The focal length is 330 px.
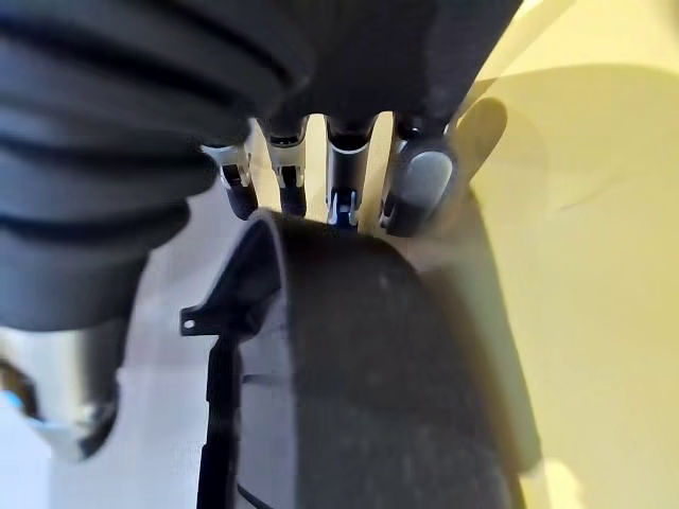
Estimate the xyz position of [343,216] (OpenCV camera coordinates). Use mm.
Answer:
(8, -22, 135)

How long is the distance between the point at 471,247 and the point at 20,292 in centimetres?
13.9

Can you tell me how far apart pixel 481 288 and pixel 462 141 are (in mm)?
62

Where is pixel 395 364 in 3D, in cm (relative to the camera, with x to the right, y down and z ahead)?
(1.9, 2.5, 9.0)

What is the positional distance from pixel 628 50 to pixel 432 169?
7.6 centimetres

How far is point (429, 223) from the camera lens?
5.02 inches

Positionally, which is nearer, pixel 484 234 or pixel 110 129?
pixel 110 129

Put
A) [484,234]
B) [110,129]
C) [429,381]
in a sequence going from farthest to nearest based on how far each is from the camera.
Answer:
[484,234]
[429,381]
[110,129]

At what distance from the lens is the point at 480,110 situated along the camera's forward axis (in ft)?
0.443

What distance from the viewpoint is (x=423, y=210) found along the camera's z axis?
111 millimetres

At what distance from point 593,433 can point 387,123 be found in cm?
13.2

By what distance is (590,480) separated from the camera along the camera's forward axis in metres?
0.092

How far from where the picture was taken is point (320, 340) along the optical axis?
0.294 feet

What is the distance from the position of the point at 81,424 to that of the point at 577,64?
0.662 feet

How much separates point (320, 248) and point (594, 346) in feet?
0.283

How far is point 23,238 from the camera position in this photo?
6.9cm

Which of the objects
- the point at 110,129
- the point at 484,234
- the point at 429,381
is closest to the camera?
the point at 110,129

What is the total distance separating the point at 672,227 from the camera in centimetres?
9.1

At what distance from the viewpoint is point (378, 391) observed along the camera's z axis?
0.276ft

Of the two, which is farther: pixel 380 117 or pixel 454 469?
pixel 380 117

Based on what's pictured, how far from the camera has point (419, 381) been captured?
0.089 metres

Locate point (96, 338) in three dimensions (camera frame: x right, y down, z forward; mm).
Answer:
(-65, 19, 96)

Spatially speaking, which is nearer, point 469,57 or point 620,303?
point 469,57
